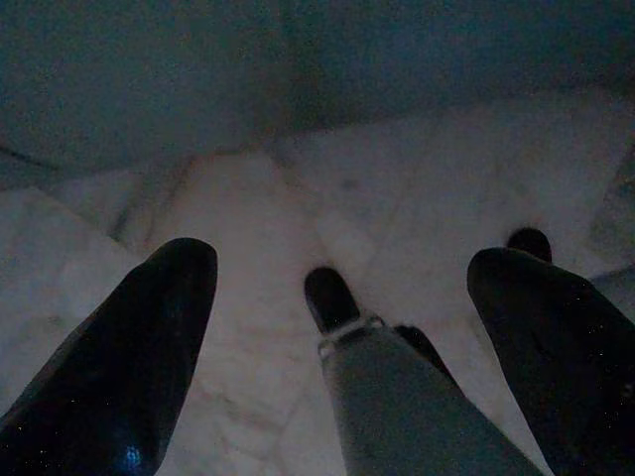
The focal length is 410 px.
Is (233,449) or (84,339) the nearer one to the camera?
(84,339)

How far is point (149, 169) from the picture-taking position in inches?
25.19

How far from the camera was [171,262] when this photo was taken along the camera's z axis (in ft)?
0.275

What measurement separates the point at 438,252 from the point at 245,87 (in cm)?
44.8

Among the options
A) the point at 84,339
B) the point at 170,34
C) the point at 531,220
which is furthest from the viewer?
the point at 531,220

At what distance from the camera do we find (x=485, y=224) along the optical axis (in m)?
0.631

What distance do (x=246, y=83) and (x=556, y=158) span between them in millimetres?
549

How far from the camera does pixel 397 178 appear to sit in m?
0.635

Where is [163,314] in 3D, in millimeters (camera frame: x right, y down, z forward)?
(-27, 13, 69)

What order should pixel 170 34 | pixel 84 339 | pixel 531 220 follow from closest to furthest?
pixel 84 339 < pixel 170 34 < pixel 531 220

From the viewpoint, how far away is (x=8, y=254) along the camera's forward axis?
2.141 ft

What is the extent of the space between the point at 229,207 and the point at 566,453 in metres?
0.607

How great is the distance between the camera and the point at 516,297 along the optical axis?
0.269 ft

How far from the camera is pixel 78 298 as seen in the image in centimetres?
65.0

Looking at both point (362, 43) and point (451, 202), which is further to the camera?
point (451, 202)

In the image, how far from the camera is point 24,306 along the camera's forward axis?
25.75 inches

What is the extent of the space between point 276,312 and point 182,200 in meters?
0.233

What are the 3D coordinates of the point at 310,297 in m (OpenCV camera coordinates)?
(-0.017, 0.094, 0.627)

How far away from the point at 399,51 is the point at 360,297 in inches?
17.34

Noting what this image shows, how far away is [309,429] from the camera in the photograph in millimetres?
658

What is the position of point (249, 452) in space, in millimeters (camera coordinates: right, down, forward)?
(-118, 355, 663)

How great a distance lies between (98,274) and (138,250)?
76 millimetres
